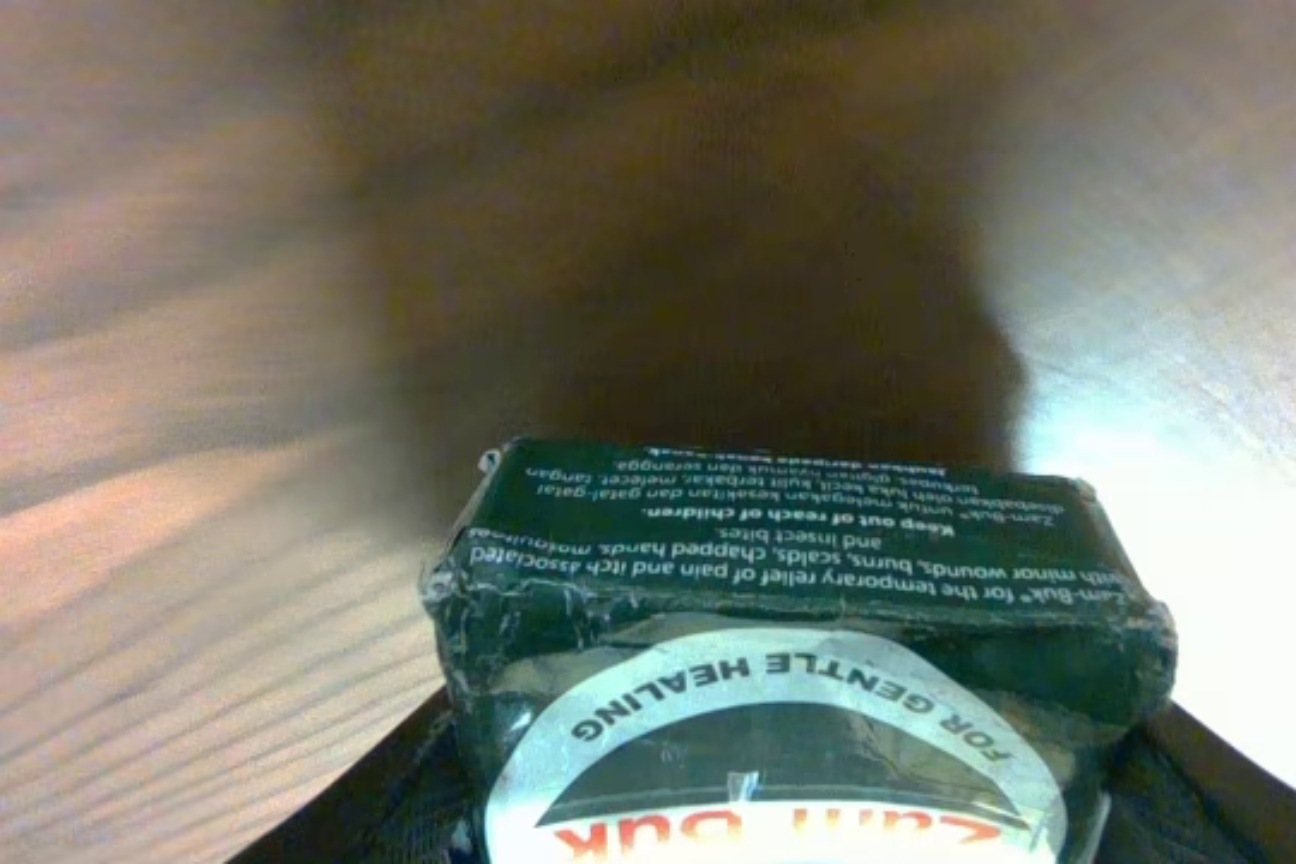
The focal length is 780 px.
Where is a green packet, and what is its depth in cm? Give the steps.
Location: (800, 658)
Edge pixels: (440, 650), (1174, 650)
Span in the image = 1174 - 440 = 734 px
True span ≈ 6.2 cm
Distance from the camera = focal length · true span / span in the image = 780 · 6.2 / 734 = 6.6 cm
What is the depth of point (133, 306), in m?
0.09
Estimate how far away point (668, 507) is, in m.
0.07
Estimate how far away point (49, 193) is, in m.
0.08
